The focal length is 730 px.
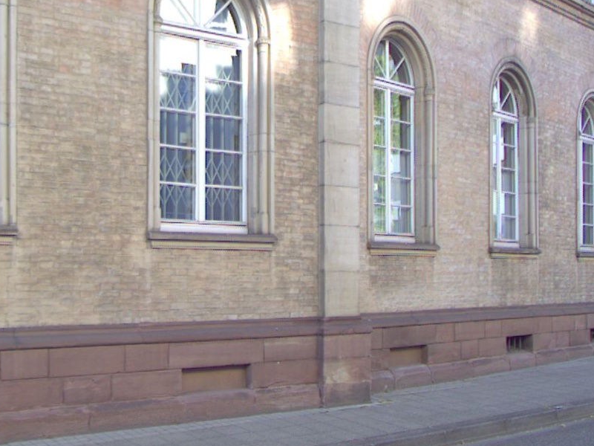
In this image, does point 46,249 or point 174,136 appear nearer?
point 46,249

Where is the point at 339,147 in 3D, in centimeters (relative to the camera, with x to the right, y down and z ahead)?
(45, -81, 859)

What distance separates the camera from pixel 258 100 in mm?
7982

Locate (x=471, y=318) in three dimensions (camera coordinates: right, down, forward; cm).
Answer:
(244, 134, 1119)

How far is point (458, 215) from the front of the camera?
11.2m

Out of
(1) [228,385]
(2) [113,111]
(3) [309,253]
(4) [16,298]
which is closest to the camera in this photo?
(4) [16,298]

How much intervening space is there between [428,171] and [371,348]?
2.63 m

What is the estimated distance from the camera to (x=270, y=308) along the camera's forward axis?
7955 millimetres

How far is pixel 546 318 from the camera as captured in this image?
1300 centimetres

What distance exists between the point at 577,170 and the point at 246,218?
30.9 feet

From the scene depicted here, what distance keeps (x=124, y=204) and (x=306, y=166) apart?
2.35m

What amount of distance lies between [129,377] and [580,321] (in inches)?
383

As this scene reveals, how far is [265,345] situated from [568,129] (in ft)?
27.8

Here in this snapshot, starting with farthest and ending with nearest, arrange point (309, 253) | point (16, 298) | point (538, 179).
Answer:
point (538, 179) → point (309, 253) → point (16, 298)

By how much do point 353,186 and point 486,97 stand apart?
15.2 ft

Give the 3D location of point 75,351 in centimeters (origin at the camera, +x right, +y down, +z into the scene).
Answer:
(-200, 112, 638)

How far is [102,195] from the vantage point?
6.71 meters

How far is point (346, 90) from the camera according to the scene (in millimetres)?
8647

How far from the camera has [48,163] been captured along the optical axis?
6379 mm

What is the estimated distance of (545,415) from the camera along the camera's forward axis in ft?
28.8

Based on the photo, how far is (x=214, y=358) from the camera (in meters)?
7.36

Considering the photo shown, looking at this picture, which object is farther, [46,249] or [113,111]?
[113,111]
